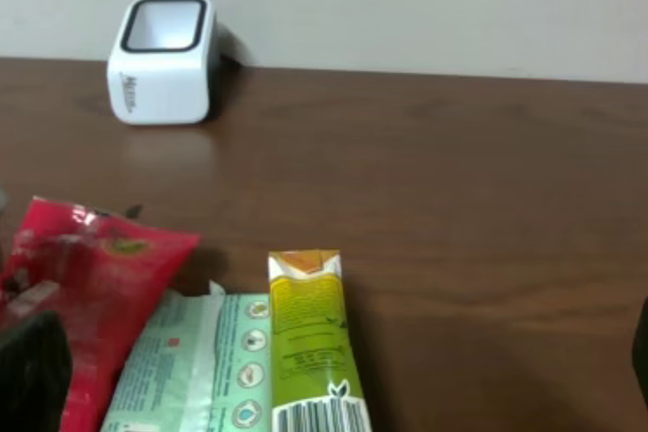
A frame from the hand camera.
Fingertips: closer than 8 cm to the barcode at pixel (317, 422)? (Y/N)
N.
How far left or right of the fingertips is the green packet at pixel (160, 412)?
8.0 cm left.
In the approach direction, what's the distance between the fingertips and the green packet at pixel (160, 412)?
10.2 cm.
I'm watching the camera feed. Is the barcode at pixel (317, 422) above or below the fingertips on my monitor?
Below.
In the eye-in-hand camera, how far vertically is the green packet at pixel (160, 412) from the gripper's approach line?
13.5 cm down.
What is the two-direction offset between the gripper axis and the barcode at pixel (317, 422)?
0.9 cm left and 10.1 cm down.
